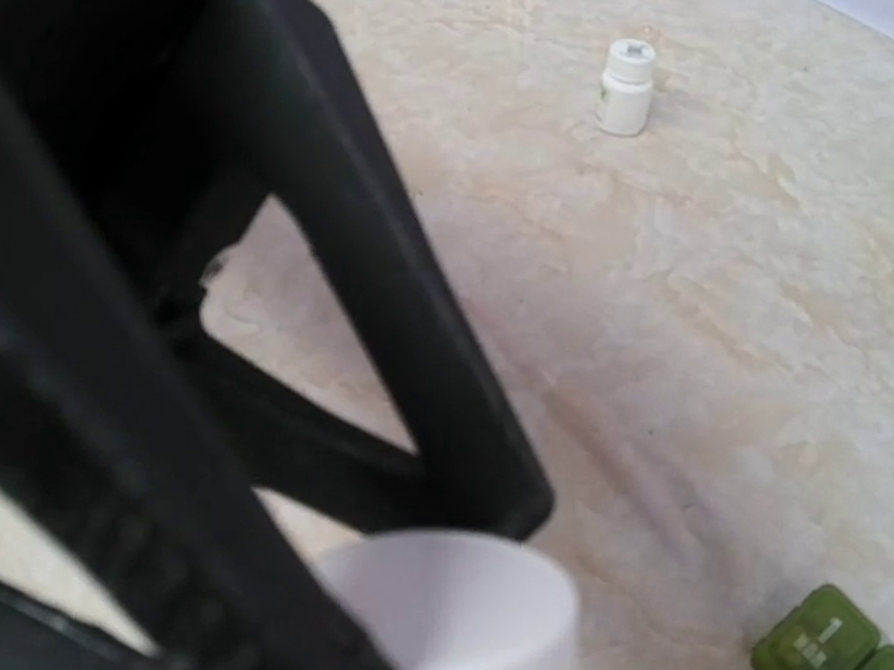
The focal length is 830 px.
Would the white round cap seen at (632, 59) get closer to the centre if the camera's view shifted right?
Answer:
Yes.
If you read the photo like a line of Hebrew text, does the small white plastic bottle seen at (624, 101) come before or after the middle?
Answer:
Before.
